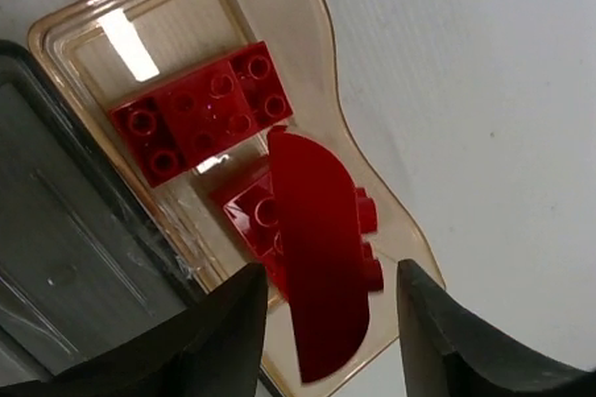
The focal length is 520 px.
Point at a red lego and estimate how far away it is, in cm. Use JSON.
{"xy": [195, 116], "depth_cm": 19.3}
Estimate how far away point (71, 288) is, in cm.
20.7
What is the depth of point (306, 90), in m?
0.237
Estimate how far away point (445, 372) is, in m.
0.076
